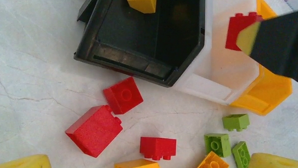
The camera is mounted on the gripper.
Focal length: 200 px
Operator: how far is the orange bin at pixel (266, 94) away from the gripper tips
Robot: 36.0 centimeters
